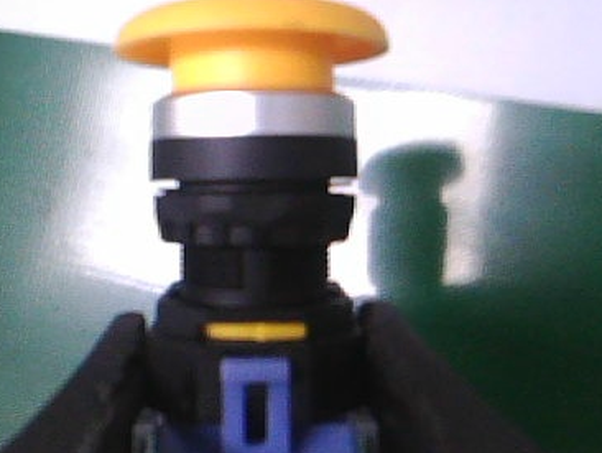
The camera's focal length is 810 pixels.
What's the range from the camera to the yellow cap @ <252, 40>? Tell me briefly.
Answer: The yellow cap @ <252, 40> is at a depth of 10.0cm.
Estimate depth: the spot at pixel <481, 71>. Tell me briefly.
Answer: The range from the camera to the spot at pixel <481, 71> is 26.1cm.
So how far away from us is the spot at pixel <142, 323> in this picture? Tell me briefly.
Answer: The distance from the camera to the spot at pixel <142, 323> is 11.1cm.
